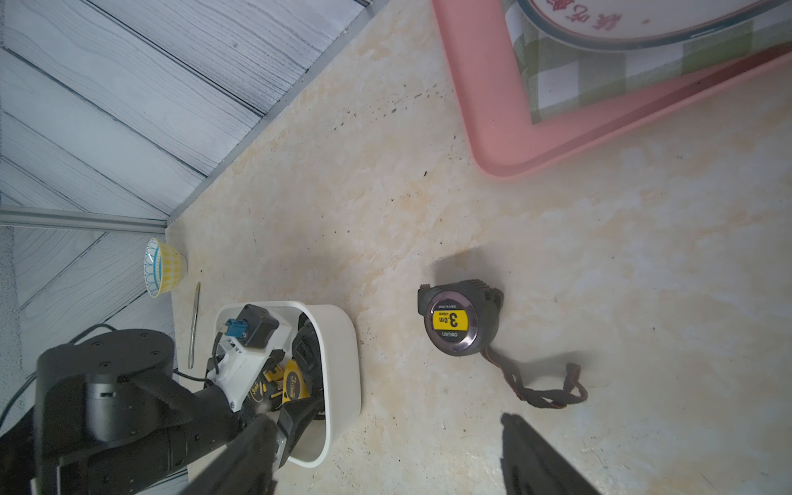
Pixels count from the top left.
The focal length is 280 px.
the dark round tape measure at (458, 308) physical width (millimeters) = 63
